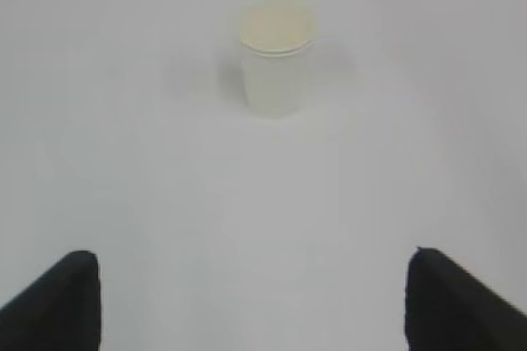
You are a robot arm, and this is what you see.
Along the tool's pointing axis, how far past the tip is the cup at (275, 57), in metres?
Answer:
0.364 metres
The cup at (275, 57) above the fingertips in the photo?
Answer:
yes
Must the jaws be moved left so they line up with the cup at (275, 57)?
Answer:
no
